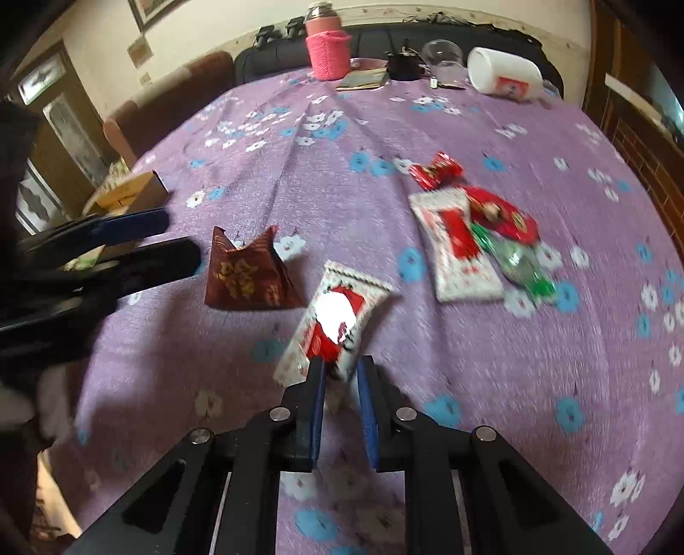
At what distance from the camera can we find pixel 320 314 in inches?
5.37

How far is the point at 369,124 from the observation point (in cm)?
25.2

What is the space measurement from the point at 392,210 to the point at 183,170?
0.999 ft

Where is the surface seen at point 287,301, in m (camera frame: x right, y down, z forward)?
(-0.030, 0.004, 0.157)

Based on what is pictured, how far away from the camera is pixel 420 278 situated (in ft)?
0.458

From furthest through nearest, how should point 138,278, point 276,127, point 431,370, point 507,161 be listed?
point 276,127, point 507,161, point 431,370, point 138,278

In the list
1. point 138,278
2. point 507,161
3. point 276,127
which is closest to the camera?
point 138,278

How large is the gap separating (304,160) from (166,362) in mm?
214

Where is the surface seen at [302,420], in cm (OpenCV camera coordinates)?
(-1.2, 4.3, 8.2)

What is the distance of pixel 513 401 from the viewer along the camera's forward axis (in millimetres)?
104

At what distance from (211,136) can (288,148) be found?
0.200 m

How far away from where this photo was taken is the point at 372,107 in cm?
28.2

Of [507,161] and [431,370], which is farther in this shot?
[507,161]

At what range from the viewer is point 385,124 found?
0.248 meters

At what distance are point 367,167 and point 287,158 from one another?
9.0 cm

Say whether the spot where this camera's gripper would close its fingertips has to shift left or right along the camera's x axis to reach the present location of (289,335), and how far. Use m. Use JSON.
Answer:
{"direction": "left", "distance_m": 0.029}

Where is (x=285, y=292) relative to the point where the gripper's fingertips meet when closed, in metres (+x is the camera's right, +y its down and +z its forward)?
(-0.032, -0.038, 0.026)

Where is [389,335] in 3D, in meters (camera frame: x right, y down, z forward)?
(0.027, 0.021, 0.136)

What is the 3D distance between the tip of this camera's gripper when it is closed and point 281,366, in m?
0.033

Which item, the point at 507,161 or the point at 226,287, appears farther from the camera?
the point at 507,161

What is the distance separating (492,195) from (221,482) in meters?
0.212

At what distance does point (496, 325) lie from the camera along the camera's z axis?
126 mm

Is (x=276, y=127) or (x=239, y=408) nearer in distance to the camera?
(x=239, y=408)

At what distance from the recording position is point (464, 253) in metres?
0.131

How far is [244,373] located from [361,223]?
0.125 m

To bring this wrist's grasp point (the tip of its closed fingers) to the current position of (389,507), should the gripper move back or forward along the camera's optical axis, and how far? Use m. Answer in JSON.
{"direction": "back", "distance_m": 0.038}

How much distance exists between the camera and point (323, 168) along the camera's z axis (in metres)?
0.220
